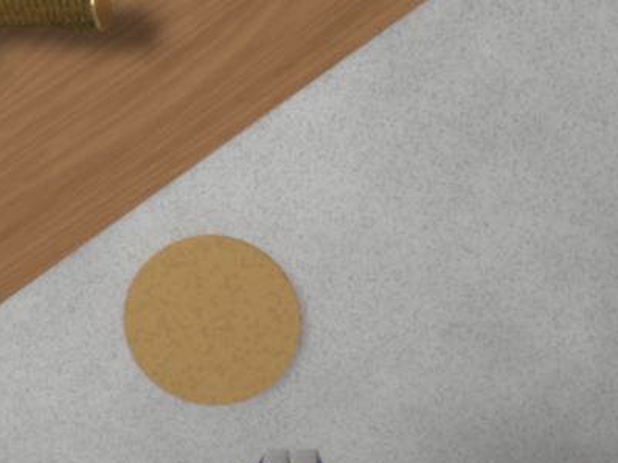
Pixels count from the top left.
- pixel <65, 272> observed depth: 27.9 centimetres
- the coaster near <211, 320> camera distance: 27.7 centimetres
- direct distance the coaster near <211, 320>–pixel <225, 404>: 4.5 centimetres
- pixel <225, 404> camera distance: 28.4 centimetres
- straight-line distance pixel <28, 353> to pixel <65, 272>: 4.8 centimetres
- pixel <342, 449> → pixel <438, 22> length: 21.8 centimetres
